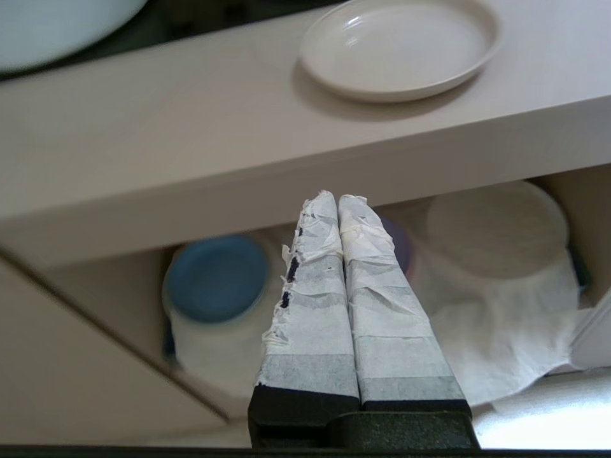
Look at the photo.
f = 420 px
Out of pixel <157, 53> and pixel <176, 168>, which one is the farther away?
Answer:
pixel <157, 53>
Which is further off, pixel <257, 65> or pixel <296, 138>?
Answer:
pixel <257, 65>
What's the camera's distance to pixel <62, 250> in centimetres? Number only.
Answer:
45.4
Depth estimate for pixel <418, 42>, please. Give it in centimetres. Number only.
Answer:
45.5
How far is pixel <21, 124> from me, looking through this camera in centimetres? Number only.
Answer:
49.7
